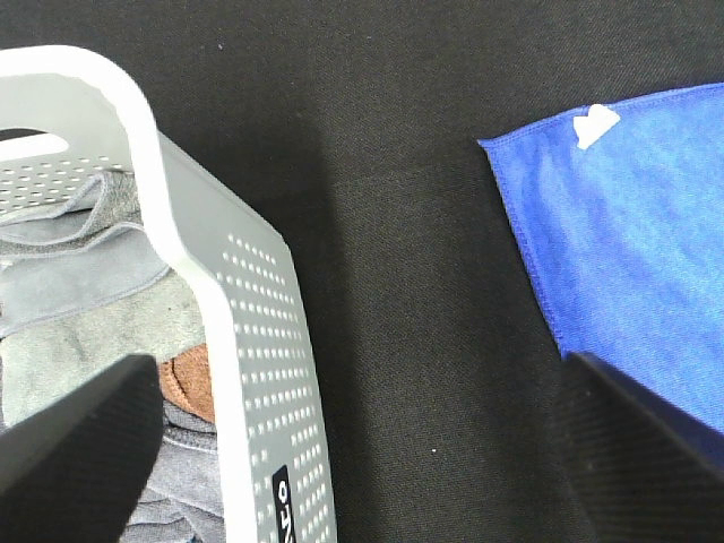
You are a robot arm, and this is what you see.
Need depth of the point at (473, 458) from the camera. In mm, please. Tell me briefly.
Maybe 324 millimeters.

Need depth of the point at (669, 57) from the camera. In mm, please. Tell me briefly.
Maybe 347 millimeters.

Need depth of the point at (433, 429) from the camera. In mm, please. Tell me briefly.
Maybe 331 millimeters.

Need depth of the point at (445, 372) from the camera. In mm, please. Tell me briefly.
Maybe 336 millimeters.

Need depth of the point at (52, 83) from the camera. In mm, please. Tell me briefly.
Maybe 202 millimeters.

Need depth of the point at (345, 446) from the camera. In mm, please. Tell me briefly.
Maybe 338 millimeters.

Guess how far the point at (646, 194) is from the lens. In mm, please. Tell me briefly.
334 millimeters, roughly.

